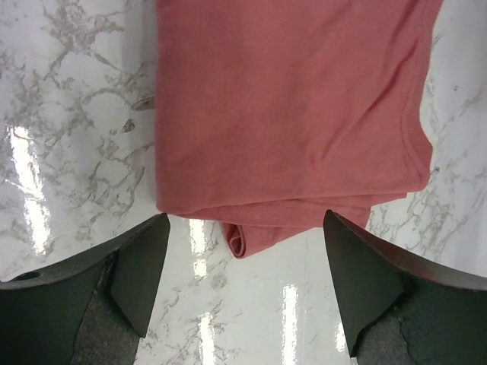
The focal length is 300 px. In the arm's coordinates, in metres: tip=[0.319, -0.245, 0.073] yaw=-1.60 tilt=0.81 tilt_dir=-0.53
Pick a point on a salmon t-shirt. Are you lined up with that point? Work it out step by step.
Salmon t-shirt: at (288, 100)
Spot straight below the gripper: (216, 202)
Offset right in the picture ~ 0.049 m
Offset up in the picture ~ 0.062 m
Picture right, in the arm's axes = (cos(yaw), sin(yaw)) = (cos(-1.60), sin(-1.60)) = (-0.029, -1.000)
Picture up, in the arm's axes = (-sin(yaw), cos(yaw)) = (1.000, -0.029)
Move = offset right * picture right + offset up * picture up = 0.049 * (-0.029, -1.000) + 0.062 * (1.000, -0.029) = (0.061, -0.051) m
Goal = tip + move = (0.319, -0.245) + (0.061, -0.051) = (0.380, -0.296) m
Distance to move = sqrt(0.061**2 + (-0.051)**2) = 0.080 m
Lined up (within 0.02 m)? 0.080 >= 0.02, so no
